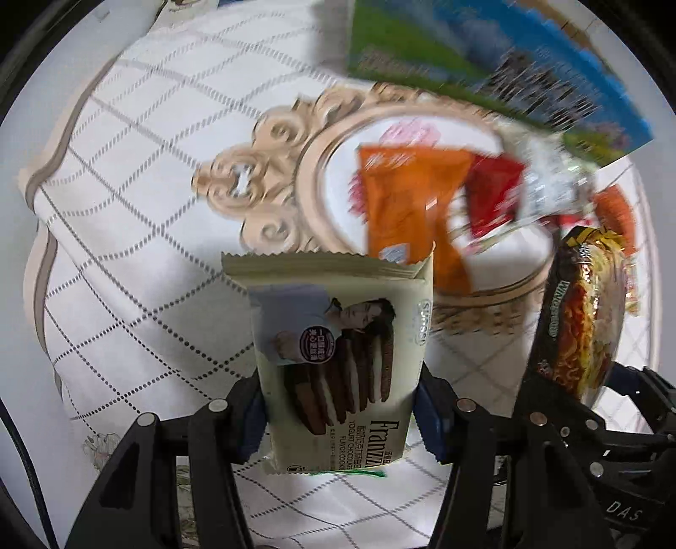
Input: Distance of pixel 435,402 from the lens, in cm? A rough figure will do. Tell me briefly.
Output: About 9 centimetres.
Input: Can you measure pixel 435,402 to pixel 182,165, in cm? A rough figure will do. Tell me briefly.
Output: I get 18 centimetres.
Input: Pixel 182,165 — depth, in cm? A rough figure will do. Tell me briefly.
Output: Its depth is about 13 centimetres.
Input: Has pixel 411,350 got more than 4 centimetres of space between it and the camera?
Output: yes
